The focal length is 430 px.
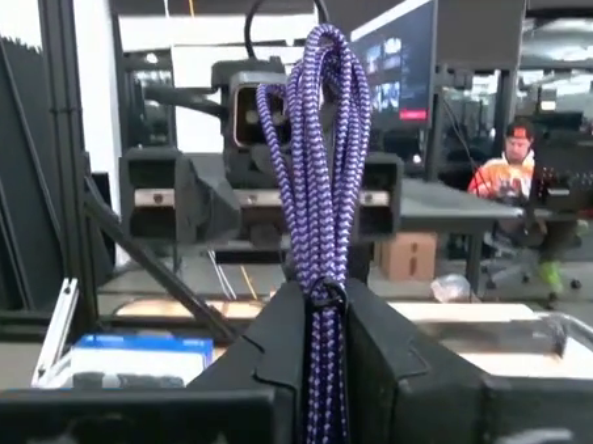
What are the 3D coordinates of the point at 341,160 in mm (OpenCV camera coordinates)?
(12, -16, 113)

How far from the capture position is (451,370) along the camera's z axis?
0.063m

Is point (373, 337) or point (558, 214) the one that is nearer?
point (373, 337)

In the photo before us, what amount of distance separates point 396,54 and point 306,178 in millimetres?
1096

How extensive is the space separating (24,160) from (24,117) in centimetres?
26.5

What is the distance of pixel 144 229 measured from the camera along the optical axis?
0.821 feet

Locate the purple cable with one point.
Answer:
[319, 147]

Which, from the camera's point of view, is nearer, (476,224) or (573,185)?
(476,224)

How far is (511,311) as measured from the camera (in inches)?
30.35

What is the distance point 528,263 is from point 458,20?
73.40 inches

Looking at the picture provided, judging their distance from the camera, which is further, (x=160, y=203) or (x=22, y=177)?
(x=22, y=177)

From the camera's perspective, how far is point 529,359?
2.027 ft

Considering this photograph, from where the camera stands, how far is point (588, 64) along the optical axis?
11.127ft

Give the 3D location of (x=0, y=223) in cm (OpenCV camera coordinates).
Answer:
(-170.8, 0.7, 236.9)

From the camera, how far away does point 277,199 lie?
260mm

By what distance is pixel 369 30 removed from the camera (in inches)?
48.27

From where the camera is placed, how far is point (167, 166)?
24.4 cm

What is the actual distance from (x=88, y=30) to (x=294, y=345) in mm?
3683
